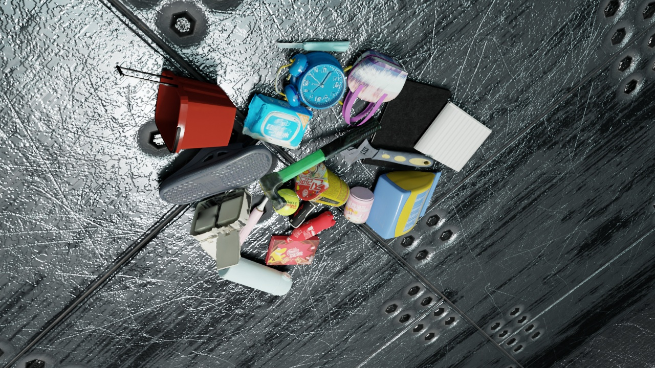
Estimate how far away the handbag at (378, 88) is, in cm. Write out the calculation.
Edges: (344, 119), (400, 63)
Actual size across the line of sight ≈ 17.8 cm
Size in pixels = sqrt((400 - 344)^2 + (119 - 63)^2) = 79 px
Focal length ≈ 470 px
Depth = focal length * actual size / size in pixels = 470 * 17.8 / 79 = 105.9 cm
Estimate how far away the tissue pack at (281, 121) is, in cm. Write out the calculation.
Edges: (247, 113), (305, 130)
Actual size across the line of sight ≈ 13.1 cm
Size in pixels = sqrt((305 - 247)^2 + (130 - 113)^2) = 60 px
Depth = focal length * actual size / size in pixels = 470 * 13.1 / 60 = 102.6 cm
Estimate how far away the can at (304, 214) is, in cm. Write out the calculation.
Edges: (312, 202), (291, 226)
Actual size across the line of sight ≈ 8.2 cm
Size in pixels = sqrt((312 - 291)^2 + (226 - 202)^2) = 32 px
Depth = focal length * actual size / size in pixels = 470 * 8.2 / 32 = 120.4 cm
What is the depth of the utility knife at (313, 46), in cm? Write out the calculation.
Edges: (278, 46), (349, 46)
Actual size across the line of sight ≈ 14.7 cm
Size in pixels = 349 - 278 = 71 px
Depth = focal length * actual size / size in pixels = 470 * 14.7 / 71 = 97.3 cm
